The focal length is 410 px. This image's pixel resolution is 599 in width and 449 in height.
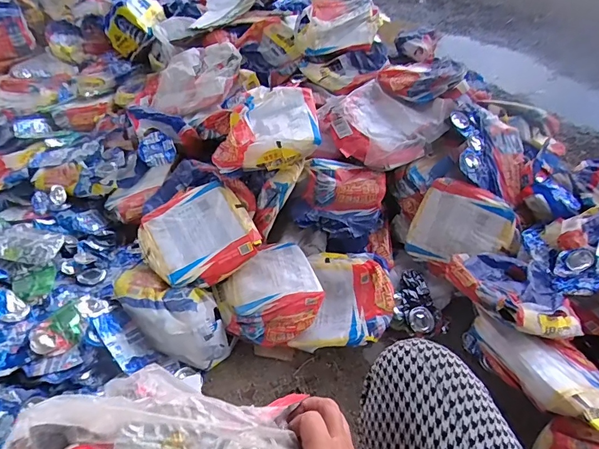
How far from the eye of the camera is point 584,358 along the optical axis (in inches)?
31.48

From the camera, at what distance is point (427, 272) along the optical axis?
3.394 ft

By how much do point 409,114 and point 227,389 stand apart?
2.768 feet

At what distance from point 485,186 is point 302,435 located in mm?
839

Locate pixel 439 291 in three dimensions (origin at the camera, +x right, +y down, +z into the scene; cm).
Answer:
(35.1, 16.8, 101.2)

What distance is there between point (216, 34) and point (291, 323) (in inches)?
45.25

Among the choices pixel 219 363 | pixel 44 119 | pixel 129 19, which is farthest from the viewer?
pixel 129 19

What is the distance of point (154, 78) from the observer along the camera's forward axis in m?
1.426

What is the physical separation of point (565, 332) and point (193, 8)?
1781 mm

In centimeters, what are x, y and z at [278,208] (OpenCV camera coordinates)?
(-5.0, -4.1, 104.0)

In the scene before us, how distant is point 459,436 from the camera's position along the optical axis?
41.3cm

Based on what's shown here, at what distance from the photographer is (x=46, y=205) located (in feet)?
4.207

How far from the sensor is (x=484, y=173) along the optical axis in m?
1.028

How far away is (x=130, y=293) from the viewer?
3.117 ft

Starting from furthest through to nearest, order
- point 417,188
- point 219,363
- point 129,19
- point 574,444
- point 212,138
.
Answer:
point 129,19, point 212,138, point 417,188, point 219,363, point 574,444

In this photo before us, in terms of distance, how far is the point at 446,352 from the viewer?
1.579 ft

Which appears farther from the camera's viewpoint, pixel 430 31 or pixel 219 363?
pixel 430 31

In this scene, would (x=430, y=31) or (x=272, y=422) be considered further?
(x=430, y=31)

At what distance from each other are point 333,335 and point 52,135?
1.252 metres

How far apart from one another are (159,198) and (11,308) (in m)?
0.409

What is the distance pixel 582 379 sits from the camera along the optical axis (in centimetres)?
70.0

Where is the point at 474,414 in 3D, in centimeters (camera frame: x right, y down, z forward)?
(18.7, 20.2, 42.8)

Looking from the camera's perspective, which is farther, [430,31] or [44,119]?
[430,31]
